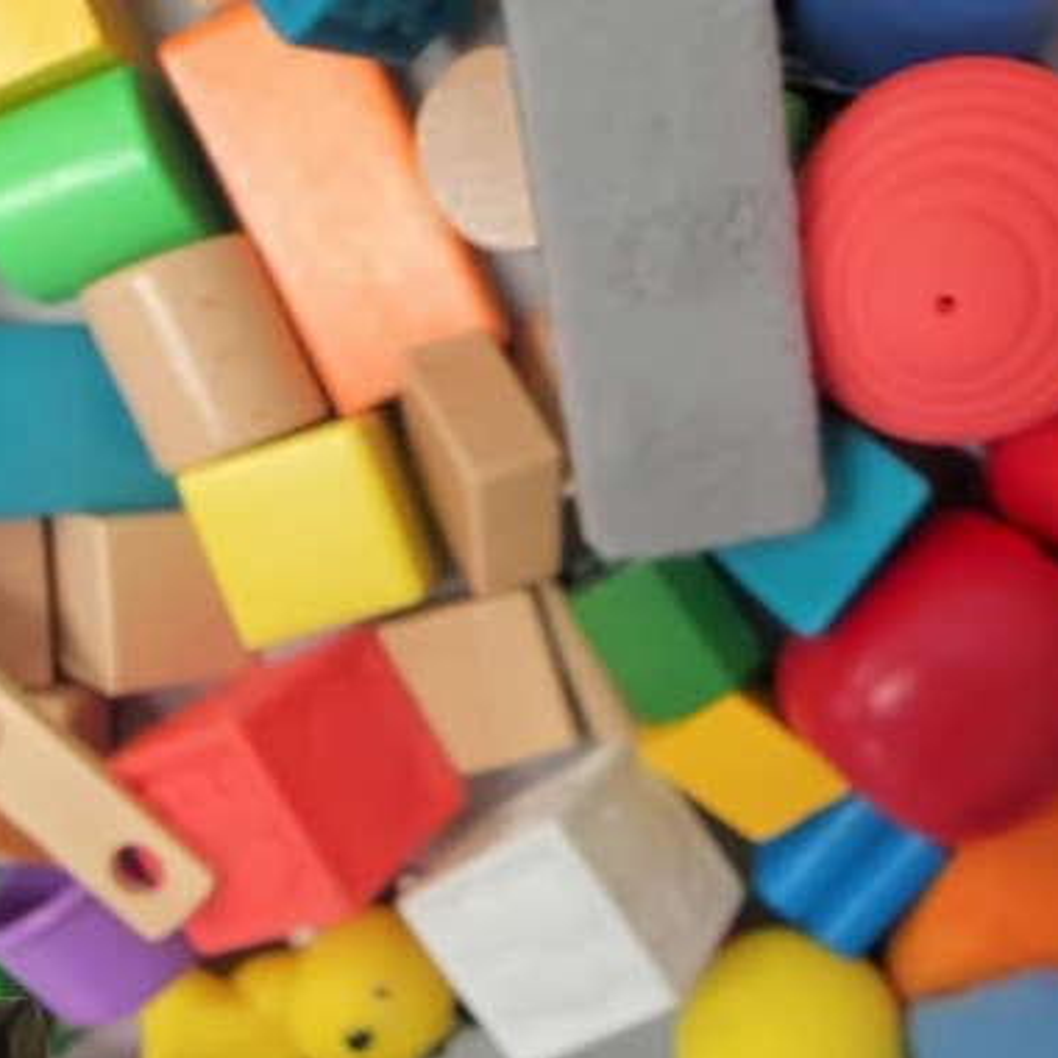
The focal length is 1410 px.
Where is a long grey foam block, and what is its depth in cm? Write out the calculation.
Location: (655, 137)
Edges: (549, 283), (797, 247)
Size in the image = √((797 - 549)² + (283 - 247)²) = 251 px
Actual size ≈ 5.1 cm
Depth = focal length × actual size / size in the image = 1410 × 5.1 / 251 = 28.6 cm
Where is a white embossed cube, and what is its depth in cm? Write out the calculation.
Location: (580, 903)
Edges: (461, 992), (699, 823)
Size in the image = √((699 - 461)² + (992 - 823)²) = 292 px
Actual size ≈ 7.5 cm
Depth = focal length × actual size / size in the image = 1410 × 7.5 / 292 = 36.2 cm
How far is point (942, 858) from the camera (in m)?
0.370
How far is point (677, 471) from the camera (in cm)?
29.6
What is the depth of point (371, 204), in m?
0.328
